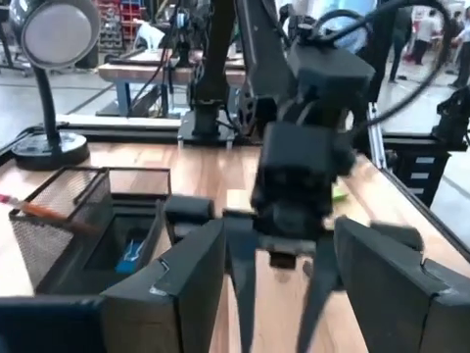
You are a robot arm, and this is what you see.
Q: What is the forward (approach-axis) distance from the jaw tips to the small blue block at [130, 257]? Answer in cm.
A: 22.6 cm
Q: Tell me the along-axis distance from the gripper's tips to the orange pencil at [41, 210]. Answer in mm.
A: 152 mm
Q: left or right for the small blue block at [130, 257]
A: left
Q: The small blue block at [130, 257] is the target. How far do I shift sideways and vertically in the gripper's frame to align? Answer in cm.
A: left by 16.3 cm, down by 16.1 cm
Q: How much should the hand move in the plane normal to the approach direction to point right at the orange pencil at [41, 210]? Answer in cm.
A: left by 20.0 cm, down by 6.4 cm
